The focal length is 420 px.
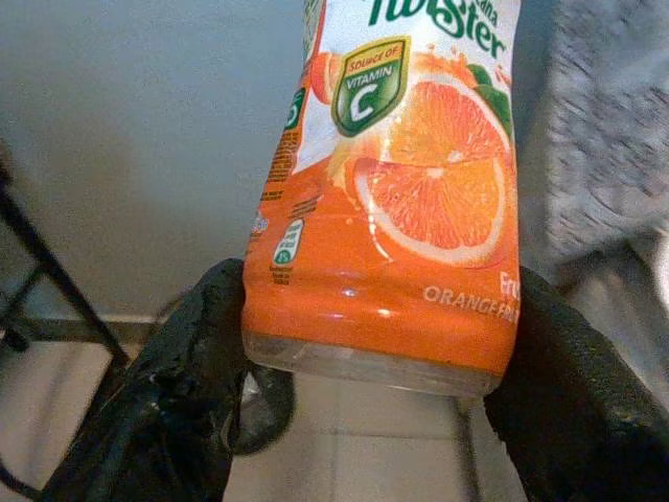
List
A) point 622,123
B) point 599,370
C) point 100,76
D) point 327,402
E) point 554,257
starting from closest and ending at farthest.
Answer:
point 599,370
point 622,123
point 554,257
point 100,76
point 327,402

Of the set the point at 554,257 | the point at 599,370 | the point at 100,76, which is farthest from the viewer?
the point at 100,76

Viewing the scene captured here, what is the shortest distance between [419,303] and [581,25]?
1.074 ft

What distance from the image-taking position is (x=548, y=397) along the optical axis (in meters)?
0.068

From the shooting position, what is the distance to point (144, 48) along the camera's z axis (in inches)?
18.63

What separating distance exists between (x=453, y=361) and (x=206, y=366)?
0.039 metres

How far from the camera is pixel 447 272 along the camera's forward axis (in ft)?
0.227

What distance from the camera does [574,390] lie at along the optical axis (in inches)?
2.49

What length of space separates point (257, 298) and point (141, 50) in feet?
1.646

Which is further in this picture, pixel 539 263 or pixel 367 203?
pixel 539 263

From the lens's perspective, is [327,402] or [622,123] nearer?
[622,123]

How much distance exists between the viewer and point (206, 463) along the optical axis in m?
0.065

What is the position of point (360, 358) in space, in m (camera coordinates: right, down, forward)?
(0.004, 0.018, 0.069)

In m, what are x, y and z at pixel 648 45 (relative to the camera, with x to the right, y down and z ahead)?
(0.216, -0.138, 0.291)

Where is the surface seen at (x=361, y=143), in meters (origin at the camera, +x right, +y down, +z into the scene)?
(0.005, -0.019, 0.077)

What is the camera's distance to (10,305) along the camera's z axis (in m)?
0.657

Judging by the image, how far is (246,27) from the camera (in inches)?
17.54

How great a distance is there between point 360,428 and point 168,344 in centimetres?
78.8

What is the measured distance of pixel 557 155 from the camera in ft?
1.130

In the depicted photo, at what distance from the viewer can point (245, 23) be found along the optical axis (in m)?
0.443

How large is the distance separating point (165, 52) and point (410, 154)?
0.491m

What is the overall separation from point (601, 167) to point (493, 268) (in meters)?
0.328

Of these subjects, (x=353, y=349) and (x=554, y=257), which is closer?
(x=353, y=349)
